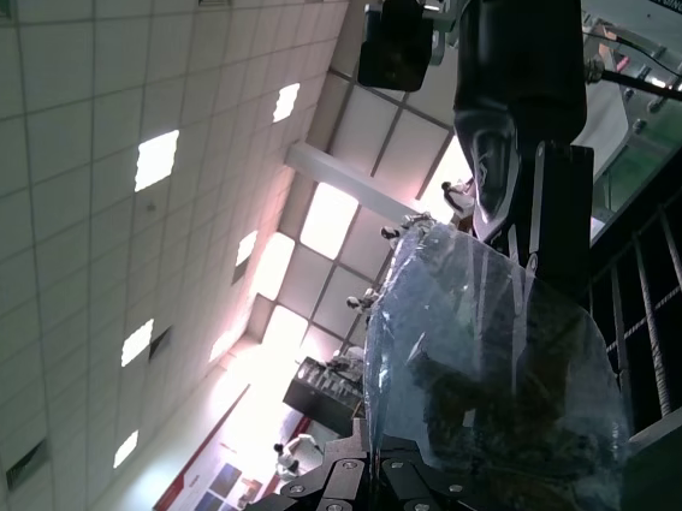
Question: Tell me how far into the scene the spot at (454,160) sits, measured from the camera. (in metres)
Answer: 7.85

Question: Distance of the spot at (253,423) from camera < 12 m? (Y/N)
Answer: Y

Question: Is the spot at (266,236) less than 5 m out from the lens? (Y/N)
Answer: N

Question: Which one is closer to the lens, the spot at (306,399) or the spot at (173,7), in this image?
Answer: spot at (173,7)

Question: Judge whether the spot at (78,336) lies more than 10 m away from the camera. (Y/N)
Answer: N

Question: Depth reading at the spot at (29,339)? (in metres)
Answer: 4.29

Question: what is distance between the spot at (253,423) and the spot at (306,399)
(in metres)
Answer: 1.11

Question: Checking: how far is the spot at (29,339) from the spot at (266,236)? (in metres)
Answer: 5.12

